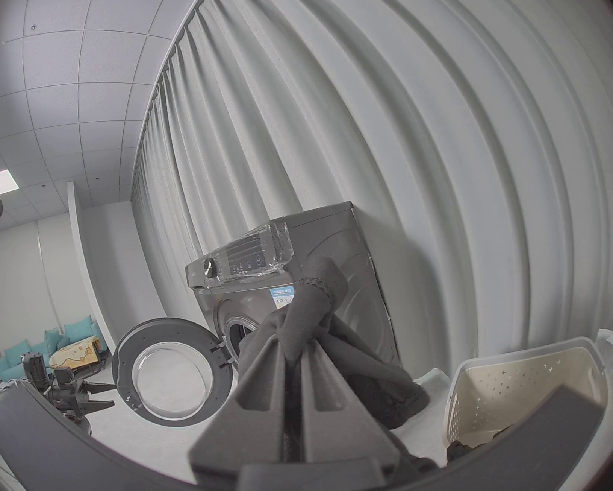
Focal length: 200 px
Compute the depth of point (117, 269) in camera coordinates. Report lengths in inches. Leave out the unit. -> 113.5
Compute the depth of point (290, 278) in camera coordinates. Report lengths in inches. Leave out the unit. -> 14.5
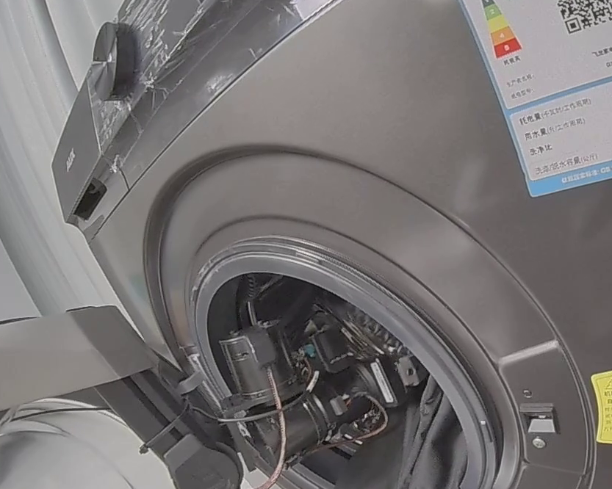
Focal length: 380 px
Compute the depth of point (378, 33) in camera coordinates. Report lengths in inches. Leave out the unit. -> 6.2
Compute the depth of point (81, 279) in camera coordinates. Report lengths in inches. Leave out the unit. -> 79.2
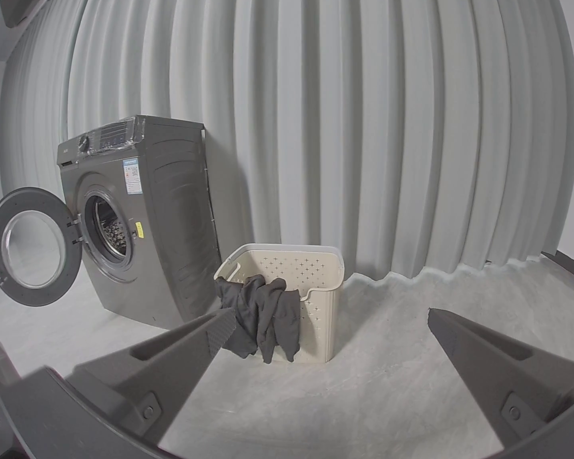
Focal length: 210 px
Compute the depth of point (145, 119) in camera coordinates. Report lengths in inches. Leave out the unit. -> 21.5
Compute the depth of point (265, 270) in camera coordinates. Report lengths in inches. Leave out the unit. -> 33.3
